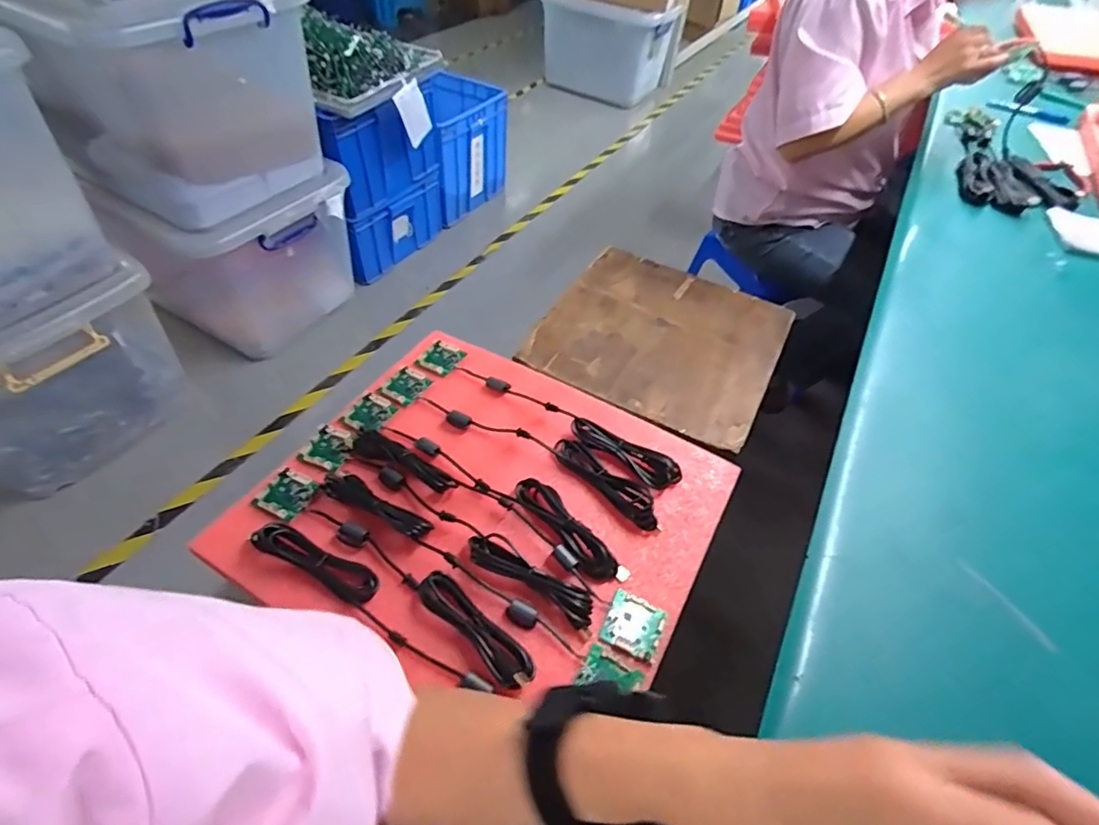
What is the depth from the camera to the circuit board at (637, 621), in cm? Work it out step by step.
Edges: (605, 617), (660, 642)
Physical span across the line of sight ≈ 6.3 cm
Span in the image = √((660 − 605)² + (642 − 617)²) = 60 px
Focal length ≈ 540 px
Distance = focal length × physical span / span in the image = 540 × 6.3 / 60 = 56.7 cm
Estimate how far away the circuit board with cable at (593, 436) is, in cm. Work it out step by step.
Edges: (423, 355), (678, 482)
Physical span across the line of sight ≈ 38.3 cm
Span in the image = √((678 − 423)² + (482 − 355)²) = 285 px
Distance = focal length × physical span / span in the image = 540 × 38.3 / 285 = 72.6 cm
